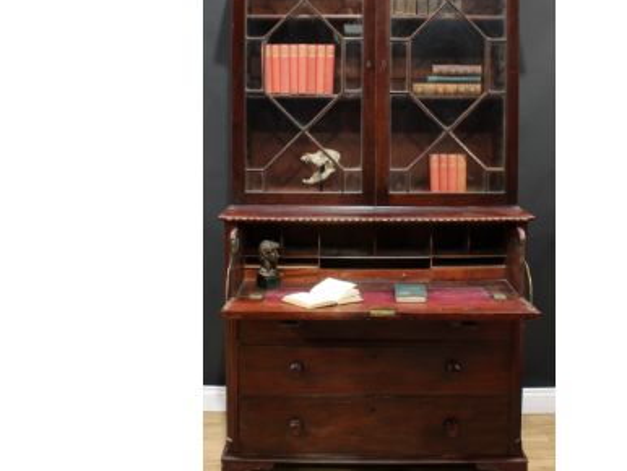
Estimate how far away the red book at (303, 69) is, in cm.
272.9
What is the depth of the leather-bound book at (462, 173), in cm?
276.2
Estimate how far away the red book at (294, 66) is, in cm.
272.5
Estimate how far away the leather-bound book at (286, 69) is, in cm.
272.0
